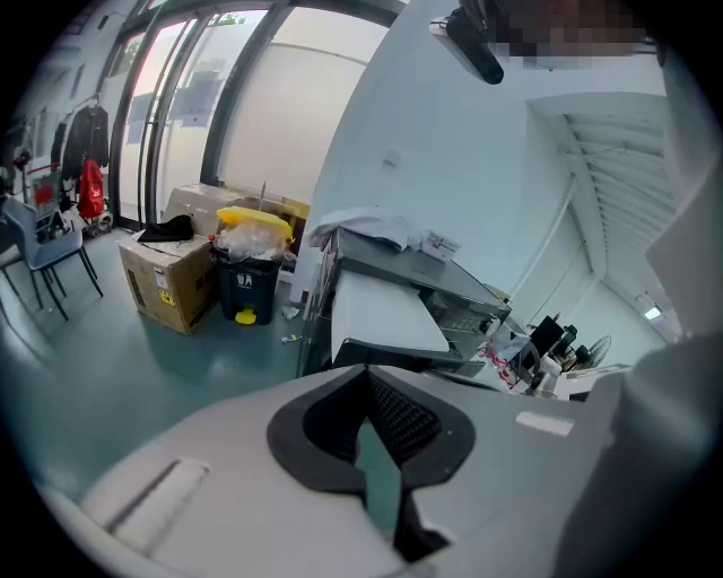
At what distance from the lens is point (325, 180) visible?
88.5cm

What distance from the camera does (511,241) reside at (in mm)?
1313

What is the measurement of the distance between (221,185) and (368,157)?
1.215 meters

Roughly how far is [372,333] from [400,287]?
0.154 meters

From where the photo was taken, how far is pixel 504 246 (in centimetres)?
133.0

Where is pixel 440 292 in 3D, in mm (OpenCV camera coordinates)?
(157, 13, 338)

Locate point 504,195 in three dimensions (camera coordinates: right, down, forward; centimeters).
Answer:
(114.1, -74.5, 106.4)

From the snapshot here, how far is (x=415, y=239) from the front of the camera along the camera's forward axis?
1.898ft

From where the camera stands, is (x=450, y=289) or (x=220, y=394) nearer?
(x=450, y=289)

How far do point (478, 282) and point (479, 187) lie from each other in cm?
92.0

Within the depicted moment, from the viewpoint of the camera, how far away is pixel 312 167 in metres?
1.117

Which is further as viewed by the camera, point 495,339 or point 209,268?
point 495,339

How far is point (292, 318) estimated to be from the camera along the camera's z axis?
118.9 cm

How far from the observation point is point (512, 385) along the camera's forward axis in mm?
996

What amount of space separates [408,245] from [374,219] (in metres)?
0.201

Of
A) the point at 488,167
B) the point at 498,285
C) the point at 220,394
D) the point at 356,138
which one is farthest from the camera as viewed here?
the point at 498,285

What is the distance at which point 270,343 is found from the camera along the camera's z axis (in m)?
0.951
